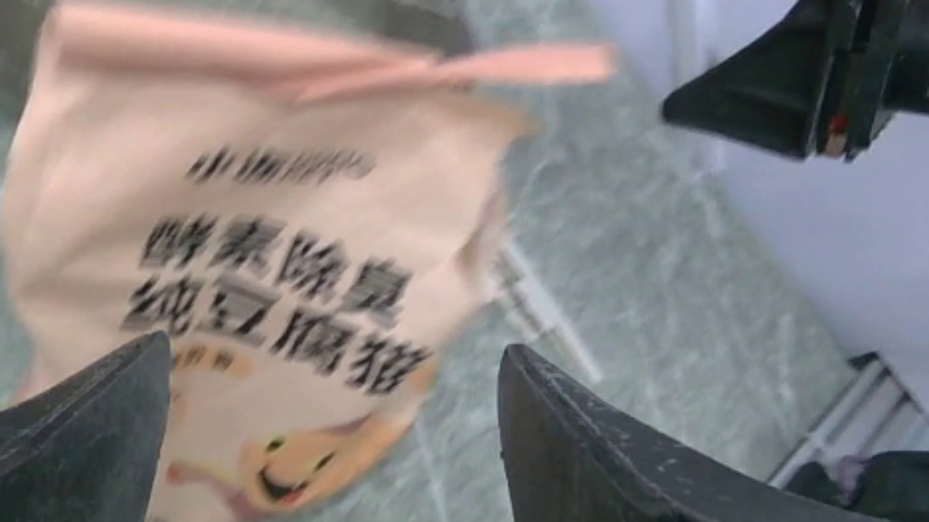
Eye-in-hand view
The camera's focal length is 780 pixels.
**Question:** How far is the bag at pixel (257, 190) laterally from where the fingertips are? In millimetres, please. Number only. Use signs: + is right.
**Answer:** -32

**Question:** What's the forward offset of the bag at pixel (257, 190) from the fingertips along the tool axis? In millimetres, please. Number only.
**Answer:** 107

